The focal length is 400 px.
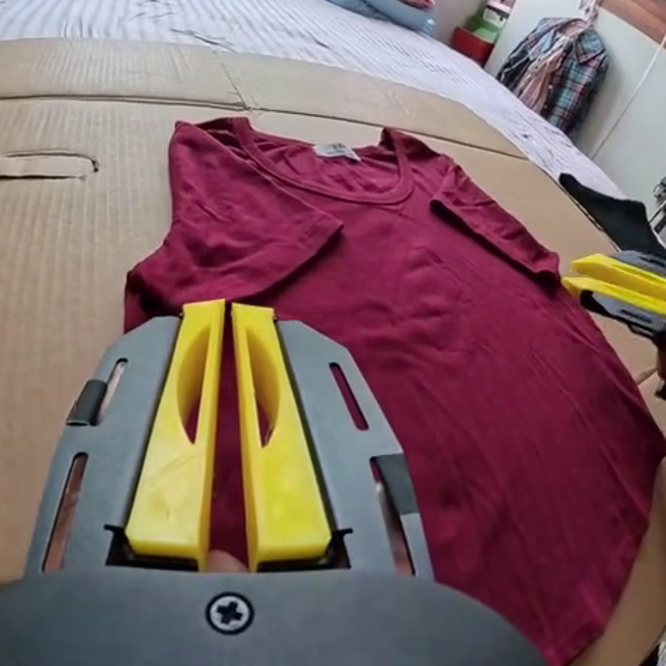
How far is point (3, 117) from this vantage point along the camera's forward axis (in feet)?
1.48

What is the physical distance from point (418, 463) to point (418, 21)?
10.986 ft

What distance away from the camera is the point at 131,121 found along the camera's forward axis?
566 millimetres

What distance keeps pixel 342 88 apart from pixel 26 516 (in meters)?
1.18

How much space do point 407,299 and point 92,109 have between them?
62.9cm

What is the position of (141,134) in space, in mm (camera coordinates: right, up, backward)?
(-304, 335, -555)

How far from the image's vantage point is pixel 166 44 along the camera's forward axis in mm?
837

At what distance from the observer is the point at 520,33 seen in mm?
3026

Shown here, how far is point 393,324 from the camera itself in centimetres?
50.2

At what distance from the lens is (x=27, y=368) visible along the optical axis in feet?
0.95

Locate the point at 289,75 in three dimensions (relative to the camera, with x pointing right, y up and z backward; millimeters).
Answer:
(-82, 693, -941)

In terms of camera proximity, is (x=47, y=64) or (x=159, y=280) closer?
(x=159, y=280)

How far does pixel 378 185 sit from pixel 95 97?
1.847 feet

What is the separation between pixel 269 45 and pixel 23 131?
3.562 ft

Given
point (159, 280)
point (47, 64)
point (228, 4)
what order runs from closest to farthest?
1. point (159, 280)
2. point (47, 64)
3. point (228, 4)

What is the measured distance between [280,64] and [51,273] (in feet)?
3.17

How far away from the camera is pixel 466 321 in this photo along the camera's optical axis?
56.6 cm

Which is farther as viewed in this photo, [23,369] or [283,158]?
[283,158]

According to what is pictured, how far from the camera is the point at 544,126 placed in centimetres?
203.0

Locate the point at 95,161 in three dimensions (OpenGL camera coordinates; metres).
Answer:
(-0.339, 0.257, -0.476)

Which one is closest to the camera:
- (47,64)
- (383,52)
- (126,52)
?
(47,64)

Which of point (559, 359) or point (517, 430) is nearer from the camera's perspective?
point (517, 430)

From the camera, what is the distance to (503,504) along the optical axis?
42.3cm
